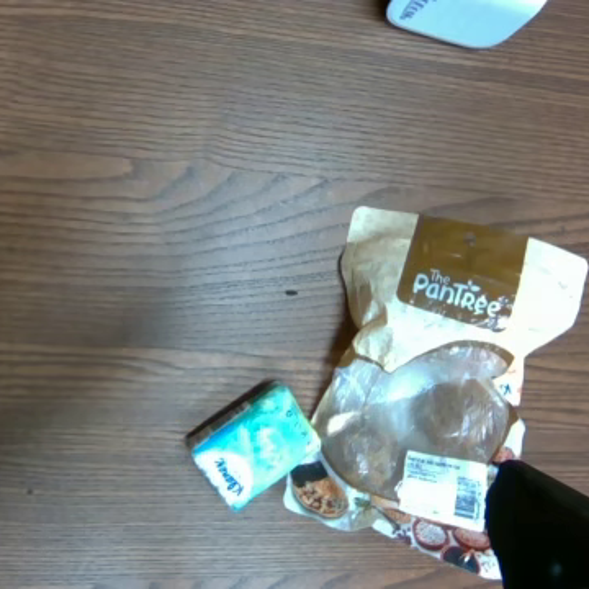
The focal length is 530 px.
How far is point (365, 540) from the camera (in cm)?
39.1
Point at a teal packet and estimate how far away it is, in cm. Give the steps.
Pixel: (257, 439)
Endpoints: (207, 477), (301, 411)
Size in pixels = √((301 - 207)² + (477 - 411)²) = 115 px
Physical size ≈ 7.3 cm
Depth = focal length · physical size / size in pixels = 530 · 7.3 / 115 = 33.6 cm
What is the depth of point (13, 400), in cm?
34.1
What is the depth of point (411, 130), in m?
0.38
